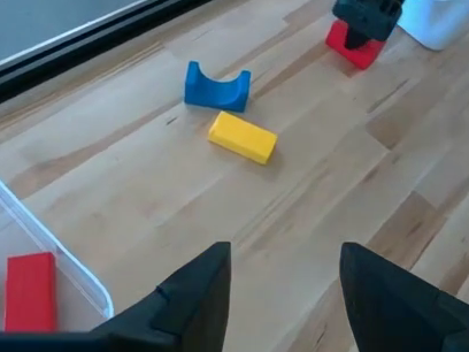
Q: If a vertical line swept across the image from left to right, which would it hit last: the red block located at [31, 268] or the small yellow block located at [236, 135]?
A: The small yellow block.
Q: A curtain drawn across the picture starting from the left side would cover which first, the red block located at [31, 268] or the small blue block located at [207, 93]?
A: The red block.
